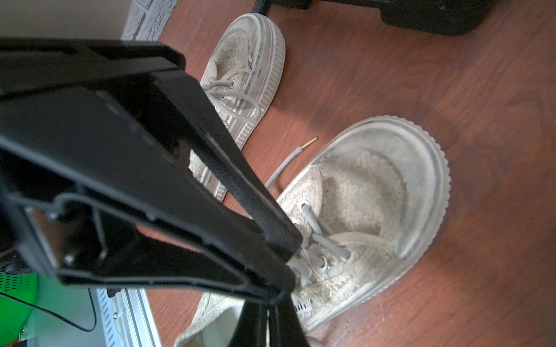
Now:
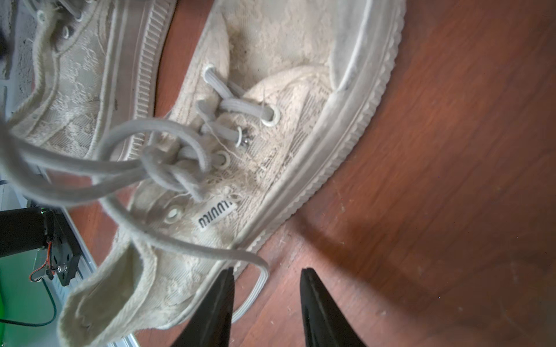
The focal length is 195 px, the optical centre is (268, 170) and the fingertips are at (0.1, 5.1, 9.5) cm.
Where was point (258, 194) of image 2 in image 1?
[328, 305]
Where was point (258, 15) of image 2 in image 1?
[343, 176]
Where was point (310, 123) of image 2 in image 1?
[375, 271]
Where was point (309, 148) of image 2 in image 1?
[372, 286]
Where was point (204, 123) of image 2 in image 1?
[301, 248]
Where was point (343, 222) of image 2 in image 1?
[381, 331]
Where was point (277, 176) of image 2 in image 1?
[345, 297]
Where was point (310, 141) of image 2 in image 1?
[374, 283]
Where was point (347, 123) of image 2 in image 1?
[399, 273]
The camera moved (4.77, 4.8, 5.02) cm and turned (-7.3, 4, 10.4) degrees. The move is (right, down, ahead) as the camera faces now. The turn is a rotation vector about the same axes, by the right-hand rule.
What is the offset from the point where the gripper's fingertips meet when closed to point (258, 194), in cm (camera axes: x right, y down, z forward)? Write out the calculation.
Match in image 1: (328, 305)
Lens distortion: small
Without the rotation = (328, 305) rotated by (7.3, -4, -10.4) degrees = (329, 258)
Shift in x = 329 − 258 = 71 px
Pixels from centre = 329 − 268 = 61 px
Depth = (focal length × move right − pixels from centre × move ahead) ÷ shift = (195 × 4.77 − 61 × 5.02) ÷ 71 = (930.15 − 306.22) ÷ 71 = 623.93 ÷ 71 = 8.8 cm
Right of the camera = (x − centre x) × depth ÷ focal length = (258 − 268) × 8.8 ÷ 195 = -0.5 cm
Down from the camera = (y − centre y) × depth ÷ focal length = (194 − 170) × 8.8 ÷ 195 = 1.1 cm
Offset = (right, down, depth) − fingertips = (-0.5, 1.1, 8.8) − (0.1, 5.1, 9.5) = (-0.6, -4.0, -0.7) cm
Between the fingers? no
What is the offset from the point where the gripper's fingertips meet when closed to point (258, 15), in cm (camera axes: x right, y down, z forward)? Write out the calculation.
Match in image 1: (343, 176)
Lens distortion: small
Without the rotation = (343, 176) rotated by (7.3, -4, -10.4) degrees = (326, 139)
Shift in y = 139 − 15 = 124 px
Pixels from centre = 139 − 170 = -31 px
Depth = (focal length × move down − pixels from centre × move ahead) ÷ shift = (195 × 4.8 − (-31) × 5.02) ÷ 124 = (936 − (-155.62)) ÷ 124 = 1091.62 ÷ 124 = 8.8 cm
Right of the camera ≈ -0.4 cm
Down from the camera ≈ -6.5 cm
Offset = (right, down, depth) − fingertips = (-0.4, -6.5, 8.8) − (0.1, 5.1, 9.5) = (-0.5, -11.6, -0.7) cm
Between the fingers? no
